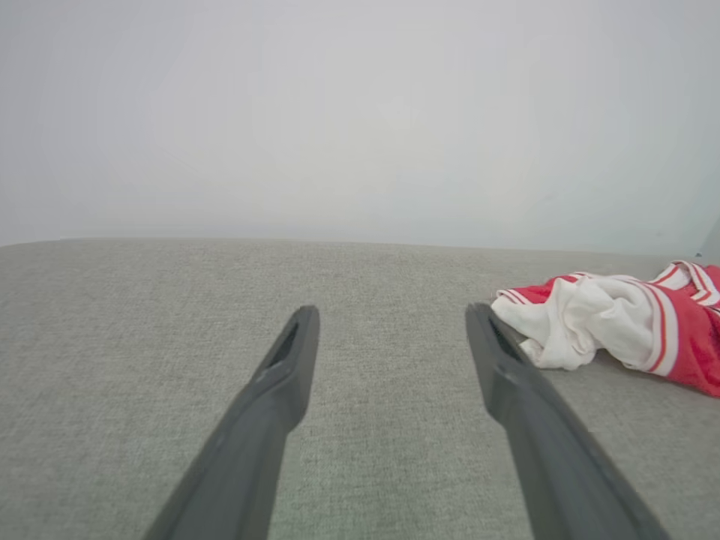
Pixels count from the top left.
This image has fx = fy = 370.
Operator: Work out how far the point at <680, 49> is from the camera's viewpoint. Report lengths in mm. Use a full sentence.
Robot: The point at <680, 49> sits 407 millimetres from the camera.
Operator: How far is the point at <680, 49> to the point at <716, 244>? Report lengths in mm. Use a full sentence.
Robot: The actual distance between the point at <680, 49> and the point at <716, 244> is close to 365 millimetres.
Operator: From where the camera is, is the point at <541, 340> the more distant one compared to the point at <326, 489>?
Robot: Yes
